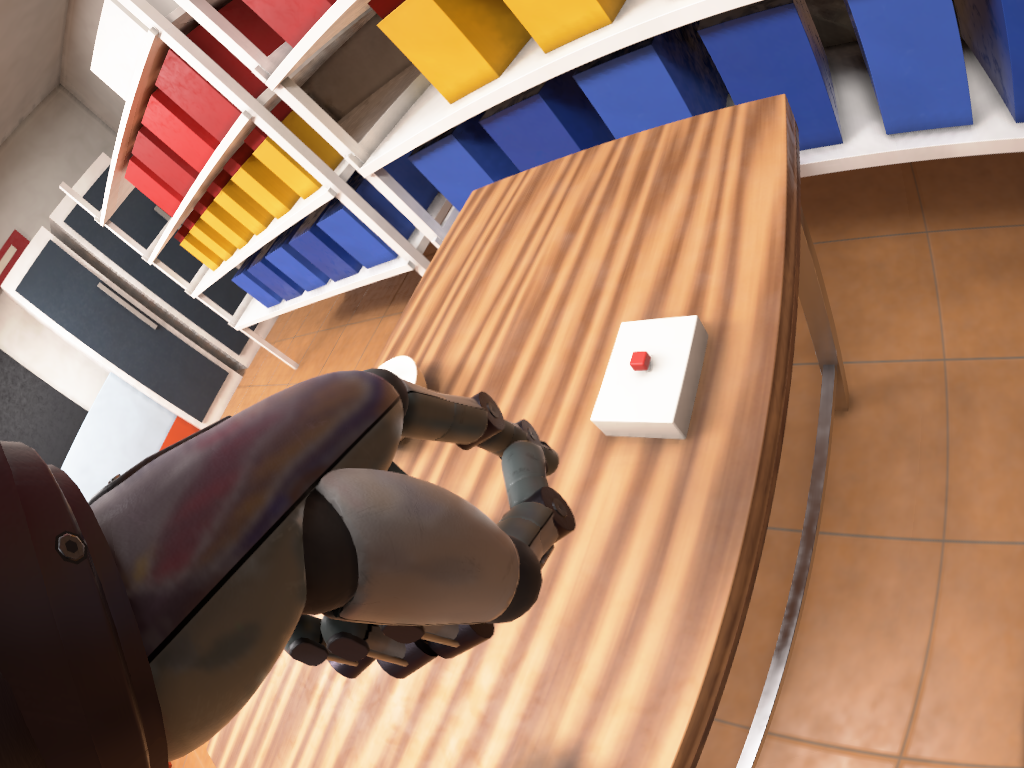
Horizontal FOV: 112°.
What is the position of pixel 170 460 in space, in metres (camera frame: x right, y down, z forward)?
(-0.053, 0.012, 0.068)

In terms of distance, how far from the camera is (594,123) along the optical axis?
4.032 ft

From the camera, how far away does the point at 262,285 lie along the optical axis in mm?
2655

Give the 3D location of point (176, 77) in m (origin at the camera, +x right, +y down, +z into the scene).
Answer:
(-1.158, -1.058, 1.322)

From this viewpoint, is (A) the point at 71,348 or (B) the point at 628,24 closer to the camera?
(B) the point at 628,24

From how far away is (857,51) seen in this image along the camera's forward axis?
966 mm

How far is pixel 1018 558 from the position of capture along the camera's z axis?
69.1 centimetres

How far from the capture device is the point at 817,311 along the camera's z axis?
0.913m

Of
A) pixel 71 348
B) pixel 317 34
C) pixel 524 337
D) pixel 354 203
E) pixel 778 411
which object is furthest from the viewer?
pixel 71 348

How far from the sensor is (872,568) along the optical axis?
92.1 centimetres

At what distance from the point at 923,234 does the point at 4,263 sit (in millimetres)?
6682

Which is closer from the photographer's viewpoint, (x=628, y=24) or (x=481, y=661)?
(x=481, y=661)

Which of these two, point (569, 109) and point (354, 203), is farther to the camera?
point (354, 203)

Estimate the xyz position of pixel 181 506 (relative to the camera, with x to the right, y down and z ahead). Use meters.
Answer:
(-0.044, 0.016, 0.059)

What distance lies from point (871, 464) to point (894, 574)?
0.280 m

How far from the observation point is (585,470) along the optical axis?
1.696 feet

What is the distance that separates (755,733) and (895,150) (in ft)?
3.732

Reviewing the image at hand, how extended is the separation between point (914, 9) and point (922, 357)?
2.862 ft

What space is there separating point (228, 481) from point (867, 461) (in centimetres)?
135.1

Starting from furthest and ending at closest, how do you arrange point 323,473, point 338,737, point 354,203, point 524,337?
point 354,203 → point 524,337 → point 338,737 → point 323,473

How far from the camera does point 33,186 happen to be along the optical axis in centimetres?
350.6

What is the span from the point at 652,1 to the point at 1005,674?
154.8cm

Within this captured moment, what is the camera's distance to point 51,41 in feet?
8.906
